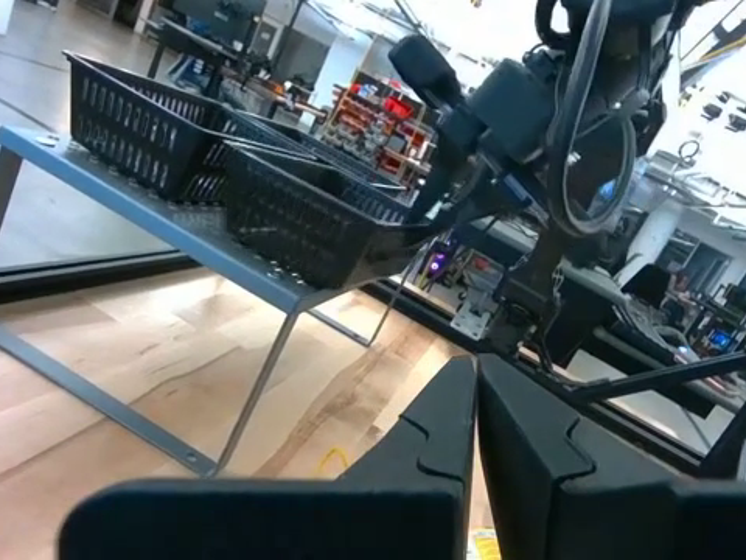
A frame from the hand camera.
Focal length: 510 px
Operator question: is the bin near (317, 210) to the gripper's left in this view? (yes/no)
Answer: yes
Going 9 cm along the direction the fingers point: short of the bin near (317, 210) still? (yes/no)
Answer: yes
